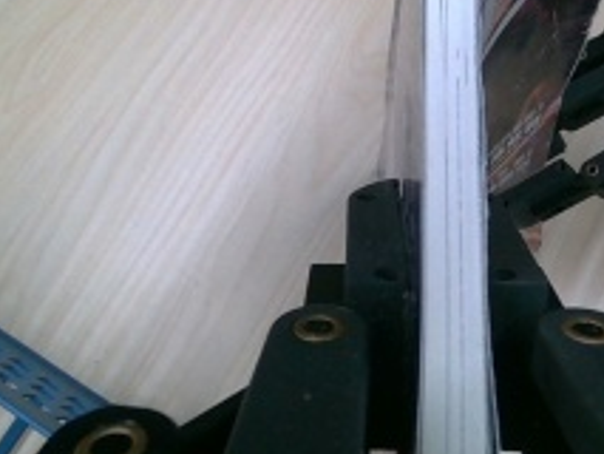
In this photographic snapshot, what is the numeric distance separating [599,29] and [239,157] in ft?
0.750

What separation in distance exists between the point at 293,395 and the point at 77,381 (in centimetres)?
29.6

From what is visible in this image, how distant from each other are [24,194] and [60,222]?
30 mm

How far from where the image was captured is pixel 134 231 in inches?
13.89

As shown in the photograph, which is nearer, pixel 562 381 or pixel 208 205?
pixel 562 381

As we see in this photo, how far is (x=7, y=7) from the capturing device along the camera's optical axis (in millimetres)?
410

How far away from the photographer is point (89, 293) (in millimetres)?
346

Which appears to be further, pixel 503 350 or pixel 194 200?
pixel 194 200

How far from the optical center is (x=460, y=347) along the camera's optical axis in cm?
6.7

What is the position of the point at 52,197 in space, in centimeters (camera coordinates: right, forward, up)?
(-14.0, 36.6, 1.7)

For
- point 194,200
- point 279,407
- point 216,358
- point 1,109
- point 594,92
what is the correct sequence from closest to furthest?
1. point 279,407
2. point 594,92
3. point 216,358
4. point 194,200
5. point 1,109

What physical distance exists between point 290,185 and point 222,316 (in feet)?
0.262

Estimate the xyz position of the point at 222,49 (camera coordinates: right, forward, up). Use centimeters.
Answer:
(-4.7, 37.9, 10.8)

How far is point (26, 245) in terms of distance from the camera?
1.180 ft

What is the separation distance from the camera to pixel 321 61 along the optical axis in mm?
368

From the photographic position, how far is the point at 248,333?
0.327 metres

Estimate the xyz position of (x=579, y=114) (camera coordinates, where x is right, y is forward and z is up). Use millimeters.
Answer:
(117, 246, 47)

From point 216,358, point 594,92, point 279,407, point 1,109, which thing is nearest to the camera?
point 279,407

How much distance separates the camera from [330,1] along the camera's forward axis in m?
0.379

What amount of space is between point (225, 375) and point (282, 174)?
113mm

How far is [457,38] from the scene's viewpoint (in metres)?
0.075

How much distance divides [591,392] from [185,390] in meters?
0.284
